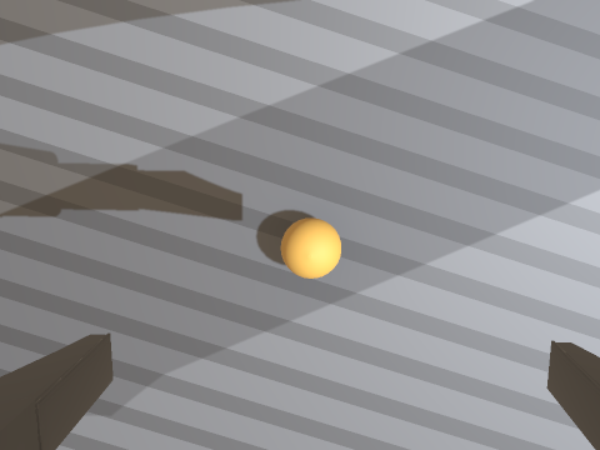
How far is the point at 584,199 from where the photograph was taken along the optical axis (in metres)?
0.252

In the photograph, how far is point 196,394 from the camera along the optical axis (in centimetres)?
28.6

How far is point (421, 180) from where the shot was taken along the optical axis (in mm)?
254

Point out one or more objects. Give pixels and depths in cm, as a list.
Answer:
- ball (310, 248): 23.7 cm

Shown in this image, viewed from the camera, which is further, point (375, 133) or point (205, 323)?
point (205, 323)

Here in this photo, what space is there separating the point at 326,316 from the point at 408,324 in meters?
0.039

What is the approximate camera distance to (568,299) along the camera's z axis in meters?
0.262

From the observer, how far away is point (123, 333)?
28.1 centimetres

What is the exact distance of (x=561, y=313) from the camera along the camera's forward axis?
0.867ft

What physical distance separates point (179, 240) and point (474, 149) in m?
0.142

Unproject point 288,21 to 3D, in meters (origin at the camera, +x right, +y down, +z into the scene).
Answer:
(-0.005, -0.087, 0.243)

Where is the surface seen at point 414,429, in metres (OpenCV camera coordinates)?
(0.058, 0.103, 0.283)

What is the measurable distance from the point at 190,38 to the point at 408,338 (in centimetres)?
17.1

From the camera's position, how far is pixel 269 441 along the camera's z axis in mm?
289

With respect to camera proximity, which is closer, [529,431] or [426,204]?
[426,204]

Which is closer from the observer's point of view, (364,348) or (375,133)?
(375,133)

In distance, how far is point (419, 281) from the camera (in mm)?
265

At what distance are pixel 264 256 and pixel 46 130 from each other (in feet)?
0.375
